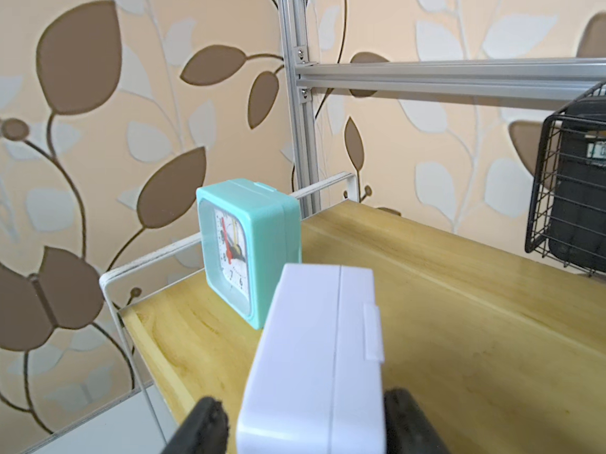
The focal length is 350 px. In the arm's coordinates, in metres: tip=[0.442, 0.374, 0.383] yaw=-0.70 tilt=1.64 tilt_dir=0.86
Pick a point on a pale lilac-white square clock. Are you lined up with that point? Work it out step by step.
Pale lilac-white square clock: pixel (321, 343)
Spot straight below the gripper: (300, 417)
Gap right in the picture ≈ 0.007 m
Gap up in the picture ≈ 0.002 m
Picture right, in the arm's axes = (cos(yaw), sin(yaw)) = (cos(-0.70), sin(-0.70)) = (0.765, -0.644)
Picture up, in the arm's axes = (-sin(yaw), cos(yaw)) = (0.644, 0.765)
Move = gap right · picture right + gap up · picture up = 0.007 · (0.765, -0.644) + 0.002 · (0.644, 0.765) = (0.007, -0.003) m
New position = tip + move = (0.442, 0.374) + (0.007, -0.003) = (0.449, 0.371) m
Distance to move = √(0.007² + (-0.003)²) = 0.008 m
Lined up (within 0.02 m)? 0.008 < 0.02, so yes
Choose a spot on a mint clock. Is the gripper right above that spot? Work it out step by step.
Mint clock: pixel (249, 245)
Spot straight below the gripper: (300, 417)
Gap right in the picture ≈ -0.024 m
Gap up in the picture ≈ 0.081 m
Picture right, in the arm's axes = (cos(yaw), sin(yaw)) = (cos(-0.70), sin(-0.70)) = (0.765, -0.644)
Picture up, in the arm's axes = (-sin(yaw), cos(yaw)) = (0.644, 0.765)
Move = gap right · picture right + gap up · picture up = -0.024 · (0.765, -0.644) + 0.081 · (0.644, 0.765) = (0.034, 0.077) m
New position = tip + move = (0.442, 0.374) + (0.034, 0.077) = (0.476, 0.451) m
Distance to move = √(0.034² + 0.077²) = 0.084 m
Lined up (within 0.02 m)? 0.084 ≥ 0.02, so no
